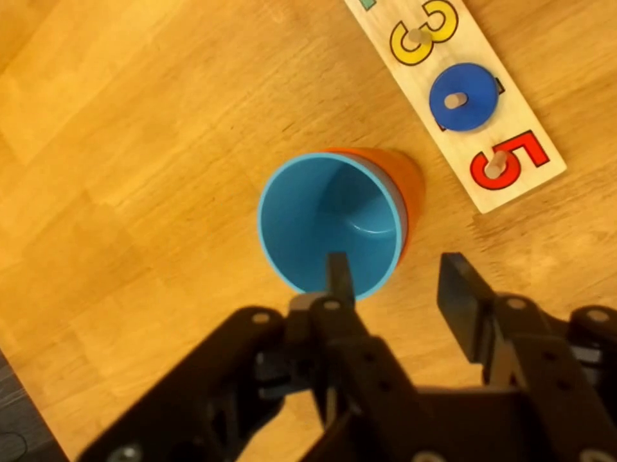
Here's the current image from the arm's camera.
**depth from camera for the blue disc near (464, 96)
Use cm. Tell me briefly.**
From where the picture was taken, the blue disc near (464, 96) is about 26.1 cm away.

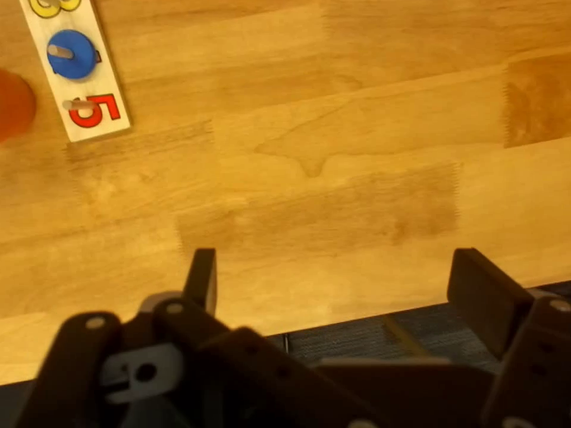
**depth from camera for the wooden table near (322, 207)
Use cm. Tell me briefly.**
From where the picture was taken, the wooden table near (322, 207) is about 41.8 cm away.

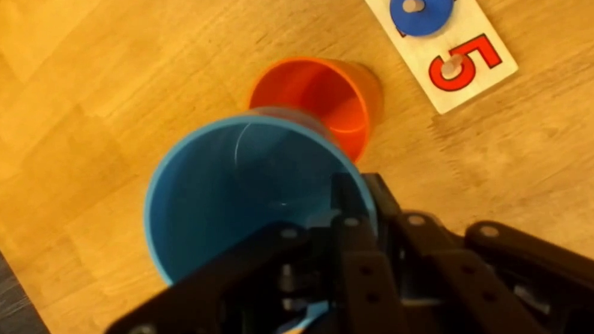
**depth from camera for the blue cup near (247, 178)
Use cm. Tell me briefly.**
From where the picture was taken, the blue cup near (247, 178) is about 21.8 cm away.

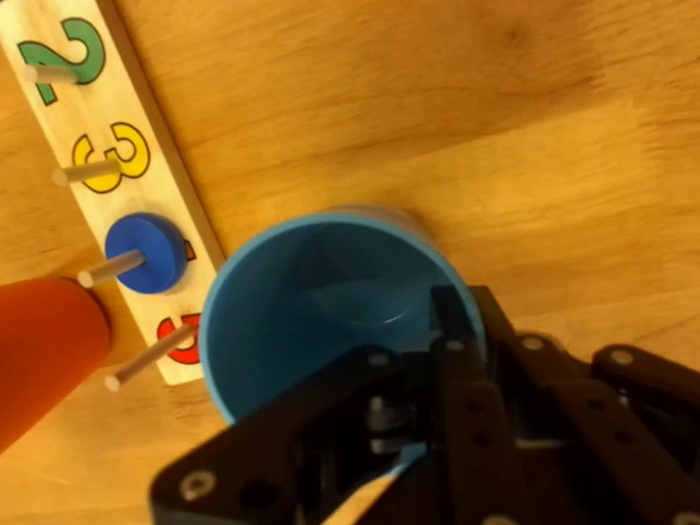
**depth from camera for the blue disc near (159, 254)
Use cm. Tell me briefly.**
From where the picture was taken, the blue disc near (159, 254) is about 24.3 cm away.

